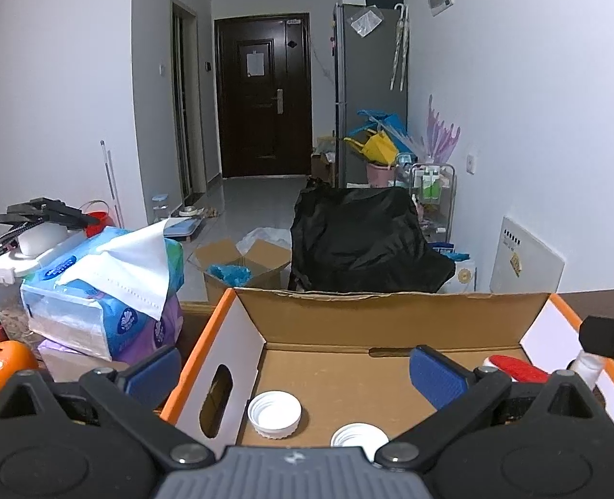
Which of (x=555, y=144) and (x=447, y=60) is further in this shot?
(x=447, y=60)

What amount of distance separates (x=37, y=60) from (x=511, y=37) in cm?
302.3

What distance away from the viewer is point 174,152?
3.023 meters

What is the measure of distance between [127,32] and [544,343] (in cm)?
269.7

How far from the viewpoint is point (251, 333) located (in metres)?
0.326

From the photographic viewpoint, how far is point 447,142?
6.010 ft

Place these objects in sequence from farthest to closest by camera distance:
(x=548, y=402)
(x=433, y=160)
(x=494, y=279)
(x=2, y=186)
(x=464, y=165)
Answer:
(x=2, y=186)
(x=433, y=160)
(x=464, y=165)
(x=494, y=279)
(x=548, y=402)

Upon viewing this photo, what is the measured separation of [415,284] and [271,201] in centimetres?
246.8

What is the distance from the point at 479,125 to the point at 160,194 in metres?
2.343

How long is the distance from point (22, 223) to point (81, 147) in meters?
2.473

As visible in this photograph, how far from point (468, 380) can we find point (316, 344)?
0.259 metres

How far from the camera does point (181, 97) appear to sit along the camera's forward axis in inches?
124.34

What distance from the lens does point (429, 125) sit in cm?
209.2

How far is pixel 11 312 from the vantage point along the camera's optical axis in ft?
0.916

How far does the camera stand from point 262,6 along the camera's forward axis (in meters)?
3.647

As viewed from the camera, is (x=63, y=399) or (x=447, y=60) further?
(x=447, y=60)

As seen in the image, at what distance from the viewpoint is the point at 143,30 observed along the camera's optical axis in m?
2.104

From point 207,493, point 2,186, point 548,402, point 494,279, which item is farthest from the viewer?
point 2,186

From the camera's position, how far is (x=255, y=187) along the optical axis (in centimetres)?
398.7

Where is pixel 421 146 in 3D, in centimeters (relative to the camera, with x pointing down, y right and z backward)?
(-71.2, 78.6, -231.9)

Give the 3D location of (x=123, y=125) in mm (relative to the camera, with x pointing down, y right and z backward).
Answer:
(-876, -1271, -2172)

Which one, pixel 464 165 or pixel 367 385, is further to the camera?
pixel 464 165

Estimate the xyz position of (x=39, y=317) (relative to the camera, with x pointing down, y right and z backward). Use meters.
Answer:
(0.055, -0.222, -0.234)
